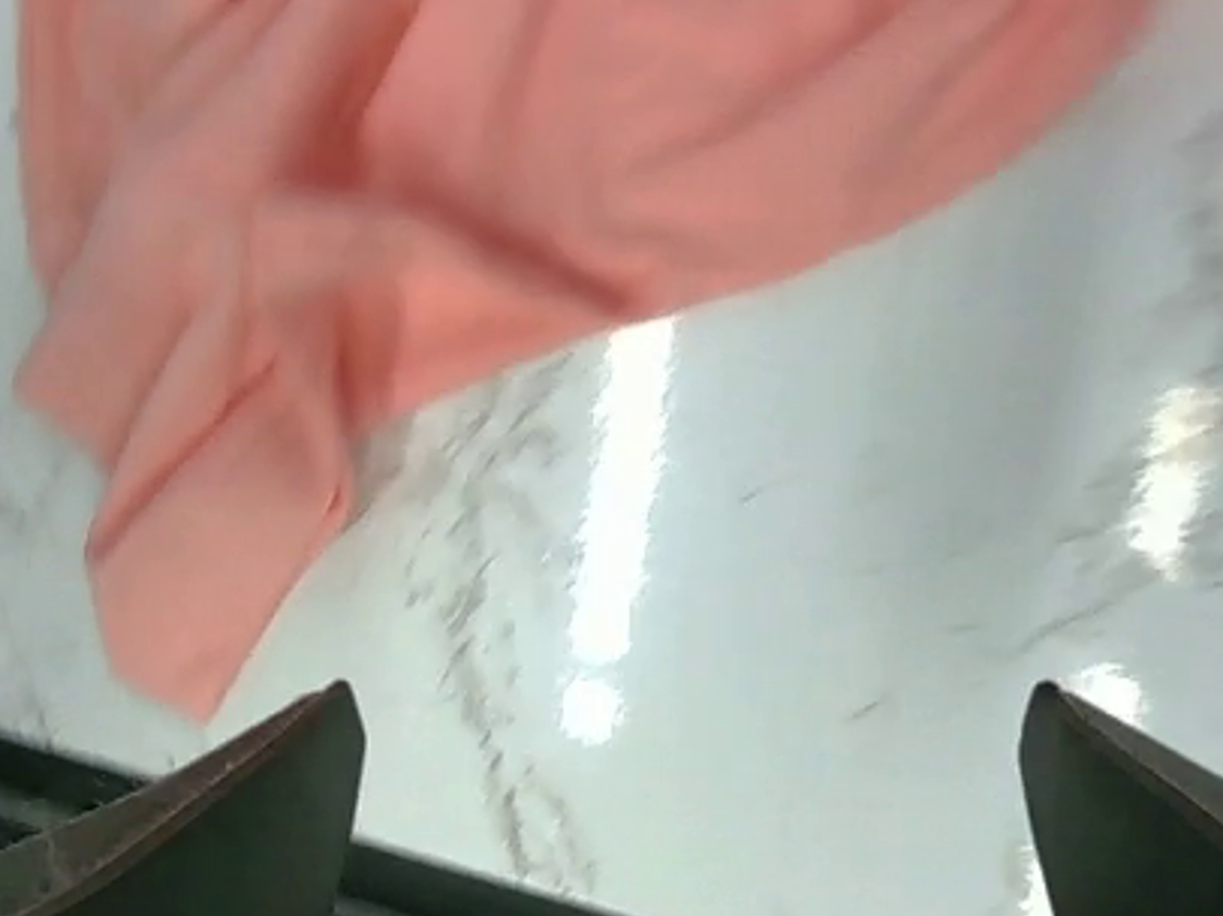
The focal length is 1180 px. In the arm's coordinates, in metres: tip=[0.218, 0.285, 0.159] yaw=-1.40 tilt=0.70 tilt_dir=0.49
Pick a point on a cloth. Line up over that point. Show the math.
Cloth: at (396, 112)
Spot straight below the gripper: (841, 525)
Gap right in the picture ≈ -0.102 m
Gap up in the picture ≈ 0.097 m
Picture right, in the arm's axes = (cos(yaw), sin(yaw)) = (cos(-1.40), sin(-1.40)) = (0.170, -0.985)
Picture up, in the arm's axes = (-sin(yaw), cos(yaw)) = (0.985, 0.170)
Move = gap right · picture right + gap up · picture up = -0.102 · (0.170, -0.985) + 0.097 · (0.985, 0.170) = (0.078, 0.117) m
Target = tip + move = (0.218, 0.285) + (0.078, 0.117) = (0.296, 0.402) m
Distance to move = √(0.078² + 0.117²) = 0.141 m
Lined up to begin with (within 0.02 m)? 0.141 ≥ 0.02, so no
